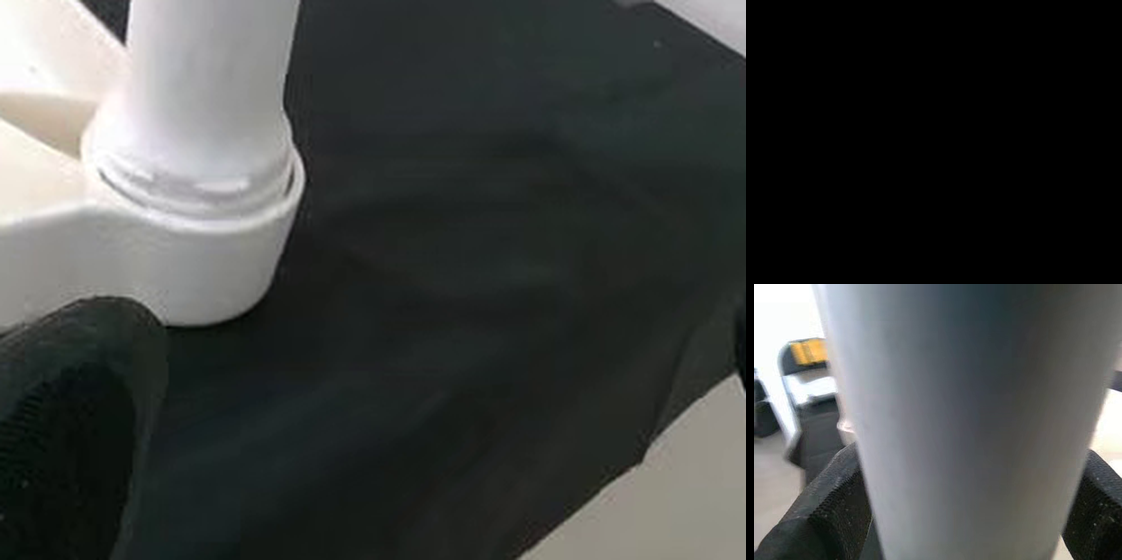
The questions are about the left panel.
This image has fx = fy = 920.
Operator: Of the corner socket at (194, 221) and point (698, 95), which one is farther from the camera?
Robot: point (698, 95)
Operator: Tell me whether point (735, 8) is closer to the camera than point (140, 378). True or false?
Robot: false
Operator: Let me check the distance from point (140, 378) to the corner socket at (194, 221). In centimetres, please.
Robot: 13.0 cm
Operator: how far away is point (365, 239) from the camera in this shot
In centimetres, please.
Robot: 28.8 cm
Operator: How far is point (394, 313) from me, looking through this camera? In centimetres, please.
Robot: 26.7 cm
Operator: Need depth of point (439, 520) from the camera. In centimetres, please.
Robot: 27.0 cm
